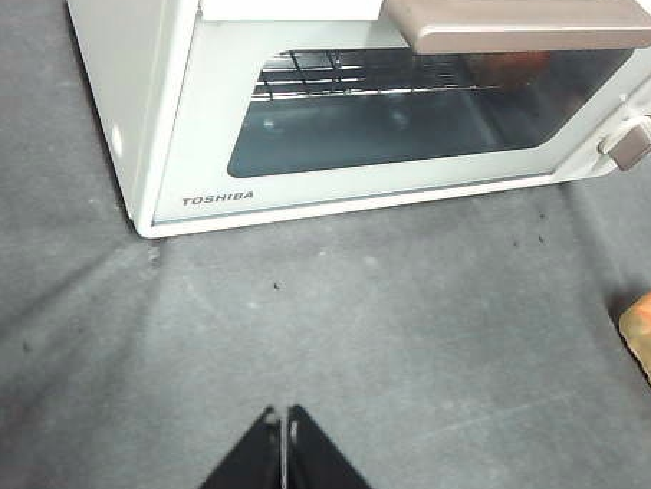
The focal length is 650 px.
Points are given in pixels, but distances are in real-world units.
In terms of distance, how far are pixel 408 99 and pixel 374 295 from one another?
160mm

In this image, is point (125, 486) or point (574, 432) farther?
point (574, 432)

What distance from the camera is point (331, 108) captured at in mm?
459

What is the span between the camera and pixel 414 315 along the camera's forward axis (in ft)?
1.378

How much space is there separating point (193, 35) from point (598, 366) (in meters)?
0.351

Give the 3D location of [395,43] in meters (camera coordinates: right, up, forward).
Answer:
(0.030, 0.086, 0.286)

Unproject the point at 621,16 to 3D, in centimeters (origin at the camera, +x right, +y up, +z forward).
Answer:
(12.8, 9.9, 29.9)

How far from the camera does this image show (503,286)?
46.0 centimetres

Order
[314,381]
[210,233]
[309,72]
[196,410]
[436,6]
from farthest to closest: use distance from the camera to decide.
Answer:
[309,72], [210,233], [314,381], [196,410], [436,6]

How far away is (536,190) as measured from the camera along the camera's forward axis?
0.527m

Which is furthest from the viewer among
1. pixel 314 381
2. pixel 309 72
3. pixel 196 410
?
pixel 309 72

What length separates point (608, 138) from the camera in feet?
1.516

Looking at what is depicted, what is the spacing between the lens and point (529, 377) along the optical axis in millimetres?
425

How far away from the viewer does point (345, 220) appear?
444 mm

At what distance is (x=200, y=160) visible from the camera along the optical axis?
31.1 cm

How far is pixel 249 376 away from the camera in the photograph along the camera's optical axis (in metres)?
0.358

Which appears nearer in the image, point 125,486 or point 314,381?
point 125,486

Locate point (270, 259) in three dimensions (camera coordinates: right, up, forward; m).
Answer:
(-0.034, -0.009, 0.405)

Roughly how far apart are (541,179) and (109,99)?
0.307 metres

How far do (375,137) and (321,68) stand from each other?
2.40 inches

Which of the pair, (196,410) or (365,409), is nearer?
(196,410)

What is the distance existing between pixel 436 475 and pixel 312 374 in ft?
0.289

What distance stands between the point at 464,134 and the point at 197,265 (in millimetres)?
225
